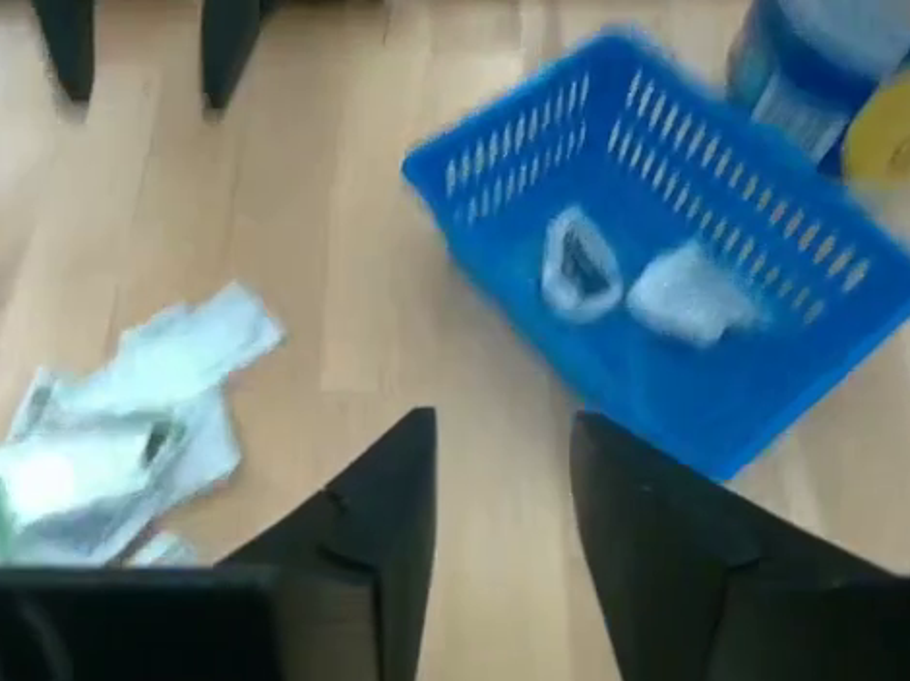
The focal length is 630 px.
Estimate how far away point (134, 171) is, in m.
0.303
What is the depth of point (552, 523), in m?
0.236
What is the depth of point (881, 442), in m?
0.241
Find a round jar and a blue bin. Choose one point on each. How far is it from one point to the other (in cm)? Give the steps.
Round jar: at (872, 80), depth ≈ 22.4 cm
Blue bin: at (678, 349), depth ≈ 25.8 cm
Difference across the image ≈ 11.3 cm
Depth difference = 25.8 − 22.4 = 3.4 cm
Total distance = √(difference across the image² + depth difference²) = √(11.3² + 3.4²) = 11.8 cm
